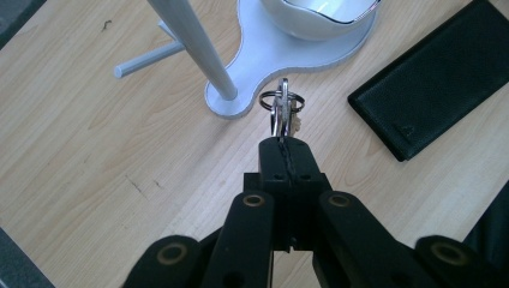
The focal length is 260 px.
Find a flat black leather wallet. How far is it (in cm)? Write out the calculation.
Pixel: (431, 93)
Edges: (416, 45), (468, 111)
Apparent size = √((468 - 416)² + (111 - 45)²) = 84 px
Physical size ≈ 9.0 cm
Depth = focal length × physical size / apparent size = 260 × 9.0 / 84 = 27.9 cm
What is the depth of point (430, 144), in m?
0.287
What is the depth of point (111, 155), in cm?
32.1
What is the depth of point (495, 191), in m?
0.274
